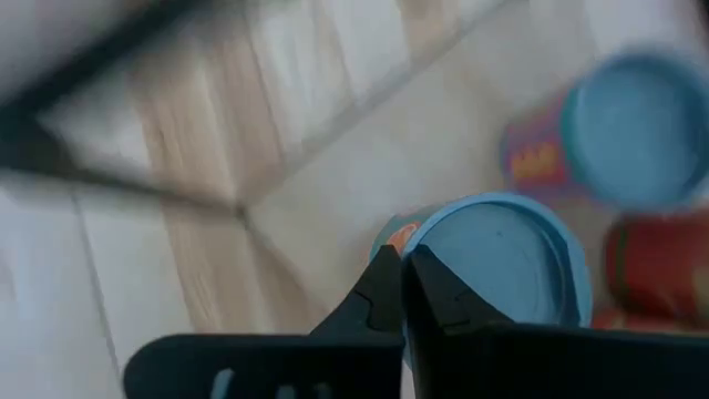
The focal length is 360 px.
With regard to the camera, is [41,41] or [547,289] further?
[41,41]

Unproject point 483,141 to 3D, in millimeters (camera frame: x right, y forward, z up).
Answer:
(70, 198, 34)

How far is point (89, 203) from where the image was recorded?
0.215m

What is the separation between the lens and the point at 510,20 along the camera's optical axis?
8.21 inches

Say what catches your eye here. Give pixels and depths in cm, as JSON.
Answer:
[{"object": "blue-topped can", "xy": [500, 261], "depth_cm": 11.2}, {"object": "red can", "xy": [656, 266], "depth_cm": 16.6}]

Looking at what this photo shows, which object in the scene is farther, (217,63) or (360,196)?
(217,63)

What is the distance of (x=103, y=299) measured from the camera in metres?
0.210

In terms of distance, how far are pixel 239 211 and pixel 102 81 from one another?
0.393 feet

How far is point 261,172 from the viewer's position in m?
0.228

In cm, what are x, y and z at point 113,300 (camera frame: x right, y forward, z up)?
(-14.4, 21.1, -5.8)

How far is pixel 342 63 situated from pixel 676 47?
25.9 cm

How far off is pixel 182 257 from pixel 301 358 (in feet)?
0.688

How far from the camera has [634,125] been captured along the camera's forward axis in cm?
15.3

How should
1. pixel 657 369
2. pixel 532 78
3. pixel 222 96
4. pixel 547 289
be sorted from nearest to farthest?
pixel 657 369 < pixel 547 289 < pixel 532 78 < pixel 222 96

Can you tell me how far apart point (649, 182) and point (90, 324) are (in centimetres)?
29.5

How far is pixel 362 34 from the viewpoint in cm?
24.9

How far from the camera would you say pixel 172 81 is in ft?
0.754

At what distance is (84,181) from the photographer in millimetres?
216
